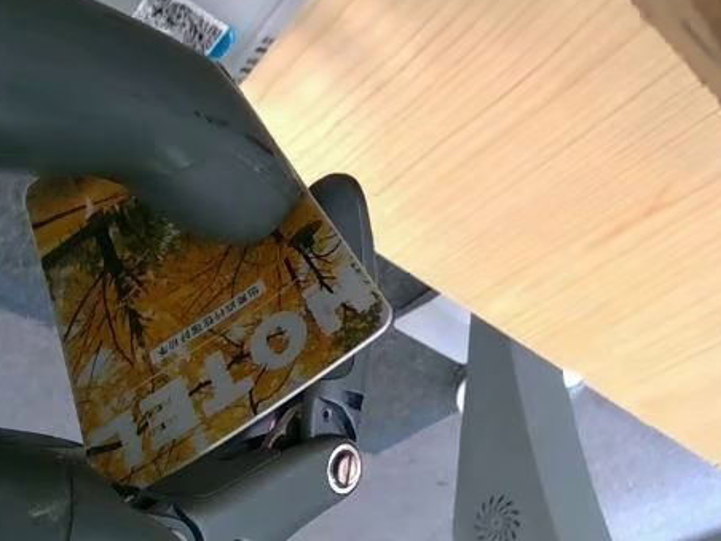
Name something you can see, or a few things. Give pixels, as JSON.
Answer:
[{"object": "room key", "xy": [201, 335]}]

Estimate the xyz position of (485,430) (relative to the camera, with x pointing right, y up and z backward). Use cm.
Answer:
(24.7, -32.0, -138.8)

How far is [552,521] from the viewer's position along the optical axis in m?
1.190

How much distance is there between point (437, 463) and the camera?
2.267 meters

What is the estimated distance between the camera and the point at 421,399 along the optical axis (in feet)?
6.457

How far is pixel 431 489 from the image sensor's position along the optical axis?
2418 mm

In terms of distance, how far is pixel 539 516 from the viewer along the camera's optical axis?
1.204 meters

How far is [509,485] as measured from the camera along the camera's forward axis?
1.270 metres

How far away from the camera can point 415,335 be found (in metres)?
1.709

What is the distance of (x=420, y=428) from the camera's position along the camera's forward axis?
209.2cm

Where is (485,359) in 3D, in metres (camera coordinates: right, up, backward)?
(0.271, -0.198, -1.537)
